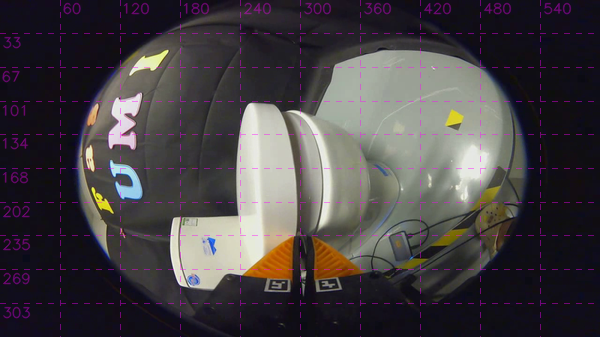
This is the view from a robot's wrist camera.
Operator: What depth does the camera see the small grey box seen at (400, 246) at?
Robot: 12.7 inches
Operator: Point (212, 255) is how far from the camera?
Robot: 13.3 inches
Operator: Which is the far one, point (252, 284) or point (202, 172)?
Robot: Point (202, 172)
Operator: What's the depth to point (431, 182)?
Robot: 11.8 inches
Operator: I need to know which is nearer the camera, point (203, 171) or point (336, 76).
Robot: Point (336, 76)
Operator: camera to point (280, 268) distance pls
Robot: 3.4 inches
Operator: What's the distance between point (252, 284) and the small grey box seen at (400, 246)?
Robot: 16.8 inches
